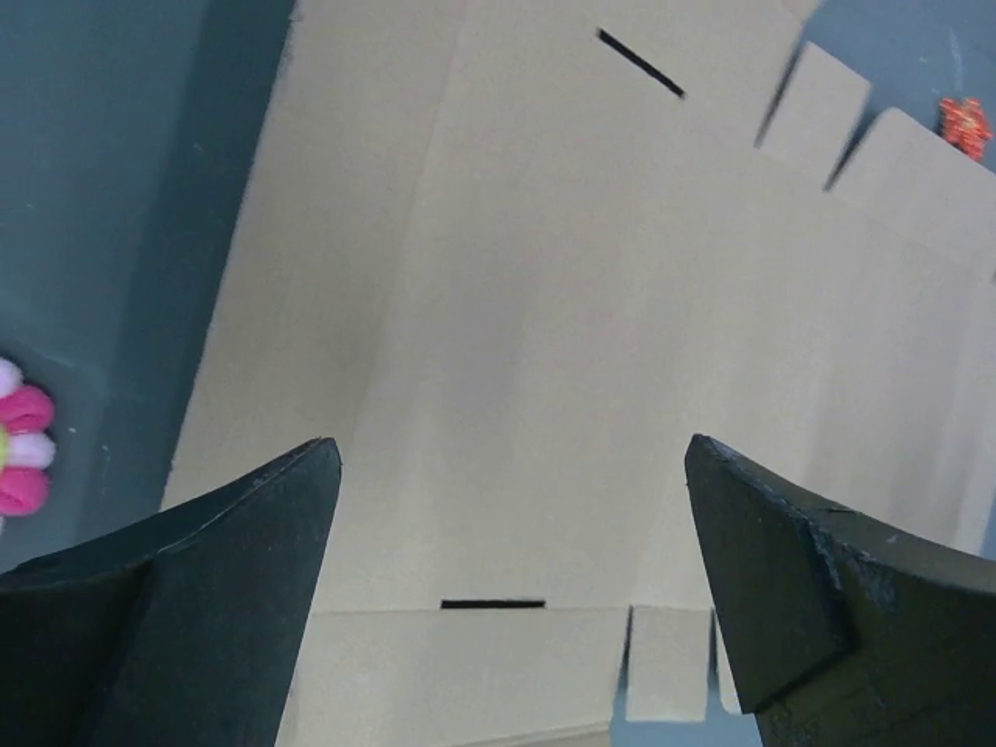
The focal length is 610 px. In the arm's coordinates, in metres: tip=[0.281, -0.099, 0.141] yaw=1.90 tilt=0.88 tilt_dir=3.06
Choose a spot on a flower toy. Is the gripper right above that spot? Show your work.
Flower toy: at (25, 405)
Where the gripper would land: (387, 398)
Gap right in the image ≈ -0.127 m
Gap up in the image ≈ 0.005 m
Image right, in the arm's axes = (cos(yaw), sin(yaw)) = (cos(1.90), sin(1.90)) = (-0.323, 0.946)
Image up, in the arm's axes = (-sin(yaw), cos(yaw)) = (-0.946, -0.323)
Move = gap right × image right + gap up × image up = -0.127 × (-0.323, 0.946) + 0.005 × (-0.946, -0.323) = (0.036, -0.122) m
Goal = tip + move = (0.281, -0.099) + (0.036, -0.122) = (0.317, -0.221) m
Length of the move = √(0.036² + (-0.122)²) = 0.127 m
Lined up (within 0.02 m)? 0.127 ≥ 0.02, so no
